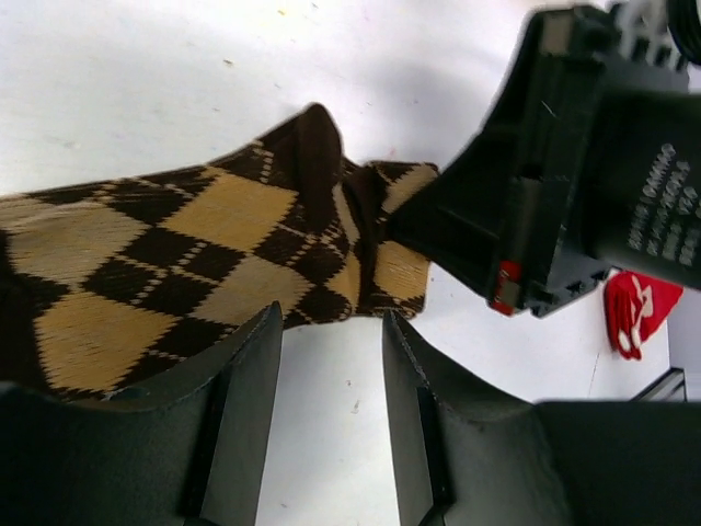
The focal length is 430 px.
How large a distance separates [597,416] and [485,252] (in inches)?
5.92

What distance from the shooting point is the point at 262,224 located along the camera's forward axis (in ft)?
0.61

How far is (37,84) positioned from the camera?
0.479 ft

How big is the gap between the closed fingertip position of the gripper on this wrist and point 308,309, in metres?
0.05

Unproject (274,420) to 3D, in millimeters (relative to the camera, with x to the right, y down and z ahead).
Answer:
(-35, 72, 200)

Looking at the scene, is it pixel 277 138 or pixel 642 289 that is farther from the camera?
pixel 642 289

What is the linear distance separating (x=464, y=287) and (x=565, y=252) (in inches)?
6.29

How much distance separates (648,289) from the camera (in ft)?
1.60

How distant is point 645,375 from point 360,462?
17.67 inches

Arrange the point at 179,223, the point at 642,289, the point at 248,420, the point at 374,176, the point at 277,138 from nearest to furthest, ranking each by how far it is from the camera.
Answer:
the point at 248,420
the point at 179,223
the point at 277,138
the point at 374,176
the point at 642,289

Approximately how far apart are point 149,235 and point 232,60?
0.09 m

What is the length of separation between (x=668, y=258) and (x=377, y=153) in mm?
159

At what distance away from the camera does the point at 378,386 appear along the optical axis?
0.24m

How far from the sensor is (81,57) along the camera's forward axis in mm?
154

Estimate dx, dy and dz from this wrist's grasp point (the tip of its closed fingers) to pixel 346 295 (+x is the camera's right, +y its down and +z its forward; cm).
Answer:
(0.5, -0.4, 4.9)

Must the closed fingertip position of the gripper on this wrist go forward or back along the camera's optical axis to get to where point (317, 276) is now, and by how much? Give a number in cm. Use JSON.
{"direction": "forward", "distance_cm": 4.5}

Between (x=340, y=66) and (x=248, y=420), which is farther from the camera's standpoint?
(x=340, y=66)

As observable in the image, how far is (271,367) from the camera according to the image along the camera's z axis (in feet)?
0.42

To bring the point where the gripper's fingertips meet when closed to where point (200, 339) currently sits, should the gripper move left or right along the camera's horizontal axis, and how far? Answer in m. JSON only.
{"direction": "left", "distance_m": 0.054}

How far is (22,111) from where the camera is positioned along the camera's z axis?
14.3cm

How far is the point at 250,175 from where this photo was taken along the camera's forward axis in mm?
185

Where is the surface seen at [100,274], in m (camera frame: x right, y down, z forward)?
(-0.088, 0.003, 0.151)

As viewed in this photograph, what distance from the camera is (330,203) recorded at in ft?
0.64

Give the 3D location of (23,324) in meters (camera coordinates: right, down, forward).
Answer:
(-0.106, 0.019, 0.138)

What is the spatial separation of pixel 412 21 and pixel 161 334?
0.773 feet

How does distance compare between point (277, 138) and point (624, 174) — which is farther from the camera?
point (277, 138)

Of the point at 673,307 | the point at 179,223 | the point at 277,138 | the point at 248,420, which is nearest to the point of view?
the point at 248,420
